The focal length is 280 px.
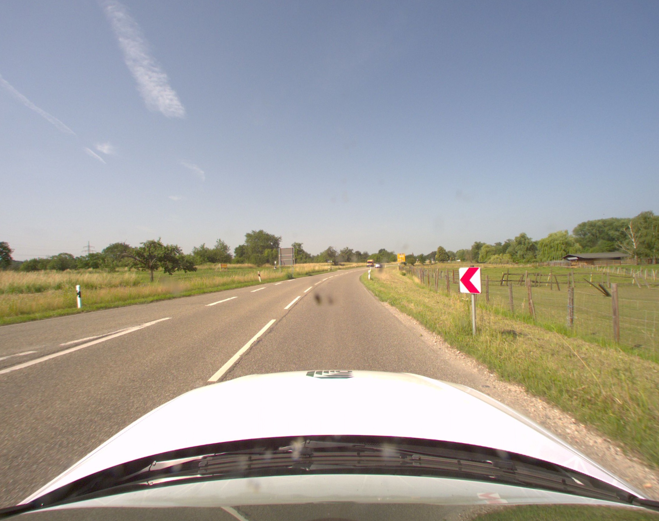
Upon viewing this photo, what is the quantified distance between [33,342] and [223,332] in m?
3.93

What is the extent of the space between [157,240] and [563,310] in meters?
34.7

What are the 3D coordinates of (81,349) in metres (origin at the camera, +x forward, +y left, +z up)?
(5.26, 4.73, -1.66)

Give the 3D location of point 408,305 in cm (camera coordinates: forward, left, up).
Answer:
(934, -260, -147)

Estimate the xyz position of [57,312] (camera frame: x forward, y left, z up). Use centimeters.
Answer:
(1026, 1011, -189)

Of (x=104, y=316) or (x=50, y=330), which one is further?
(x=104, y=316)

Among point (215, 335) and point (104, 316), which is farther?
point (104, 316)

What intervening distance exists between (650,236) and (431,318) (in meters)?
102

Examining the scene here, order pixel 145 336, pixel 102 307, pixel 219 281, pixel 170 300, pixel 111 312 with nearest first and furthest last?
pixel 145 336, pixel 111 312, pixel 102 307, pixel 170 300, pixel 219 281

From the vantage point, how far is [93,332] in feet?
22.0

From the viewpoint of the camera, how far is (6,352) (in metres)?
5.13

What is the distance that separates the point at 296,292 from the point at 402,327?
936cm

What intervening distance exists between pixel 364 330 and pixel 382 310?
3.00 m

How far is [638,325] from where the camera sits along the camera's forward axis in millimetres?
10405

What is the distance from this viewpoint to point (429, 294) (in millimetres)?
16335

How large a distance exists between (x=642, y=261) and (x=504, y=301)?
94.8m

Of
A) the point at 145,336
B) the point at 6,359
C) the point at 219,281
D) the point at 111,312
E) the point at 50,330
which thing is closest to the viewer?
the point at 6,359

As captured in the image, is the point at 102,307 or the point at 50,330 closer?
the point at 50,330

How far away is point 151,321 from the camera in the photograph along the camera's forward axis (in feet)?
25.6

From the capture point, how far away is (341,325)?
703cm

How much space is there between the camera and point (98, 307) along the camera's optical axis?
11470 mm

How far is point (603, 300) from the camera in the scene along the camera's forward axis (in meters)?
16.7

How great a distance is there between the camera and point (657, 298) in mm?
16991
